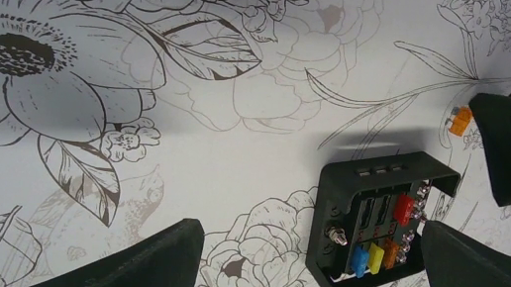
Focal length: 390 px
The approach-axis offset between the TCP and the red fuse at x=405, y=204 is 2.4 inches.
For alignment with the yellow fuse at x=376, y=252, the direction of travel is right.
The gripper's remaining advance to be level with the yellow fuse at x=376, y=252 is 1.7 inches.
Seen from the camera, the small orange fuse at x=462, y=119 lies at a depth of 10.7 inches.
